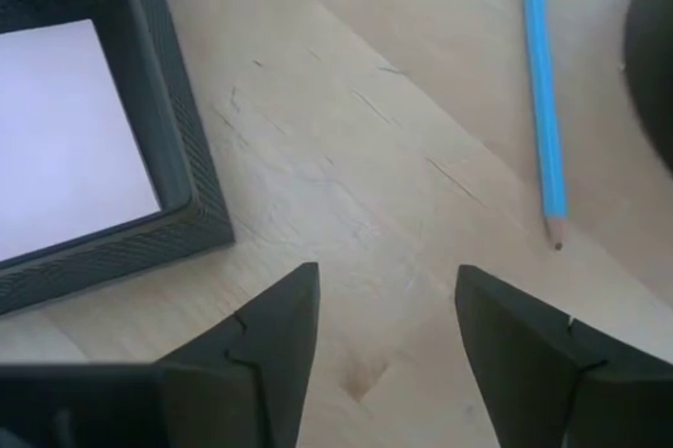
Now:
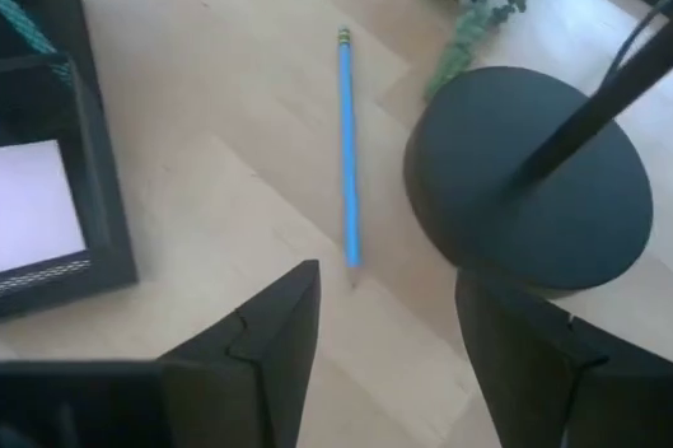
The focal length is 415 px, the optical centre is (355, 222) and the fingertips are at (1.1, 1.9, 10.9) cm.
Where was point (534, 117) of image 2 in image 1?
out of view
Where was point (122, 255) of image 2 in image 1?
[214, 211]
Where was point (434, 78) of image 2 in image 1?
out of view
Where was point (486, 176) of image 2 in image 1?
out of view
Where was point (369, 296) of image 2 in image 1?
[577, 257]
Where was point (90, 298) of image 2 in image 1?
[166, 264]
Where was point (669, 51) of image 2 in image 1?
out of view
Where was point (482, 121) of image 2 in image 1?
out of view
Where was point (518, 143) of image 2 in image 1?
out of view
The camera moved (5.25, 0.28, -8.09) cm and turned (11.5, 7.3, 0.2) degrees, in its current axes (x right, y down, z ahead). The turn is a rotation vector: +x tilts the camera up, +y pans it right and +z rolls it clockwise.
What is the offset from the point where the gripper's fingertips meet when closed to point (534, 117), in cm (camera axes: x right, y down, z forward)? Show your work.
Same point in image 1: out of view, so can't triangulate
Depth ≈ 27.1 cm
Right of the camera = (x - centre x) · depth / focal length = (534 - 355) · 27.1 / 415 = 11.7 cm
Down from the camera = (y - centre y) · depth / focal length = (117 - 222) · 27.1 / 415 = -6.9 cm
From the fingertips = (right, down, depth) - fingertips = (11.7, -6.9, 27.1) - (1.1, 1.9, 10.9) = (10.6, -8.8, 16.2) cm
Between the fingers? no
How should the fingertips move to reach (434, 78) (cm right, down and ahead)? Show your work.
Same point in image 1: out of view, so can't triangulate
Depth ≈ 29.9 cm
Right of the camera = (x - centre x) · depth / focal length = (434 - 355) · 29.9 / 415 = 5.7 cm
Down from the camera = (y - centre y) · depth / focal length = (78 - 222) · 29.9 / 415 = -10.4 cm
From the fingertips = (right, down, depth) - fingertips = (5.7, -10.4, 29.9) - (1.1, 1.9, 10.9) = (4.6, -12.3, 19.0) cm
Between the fingers? no
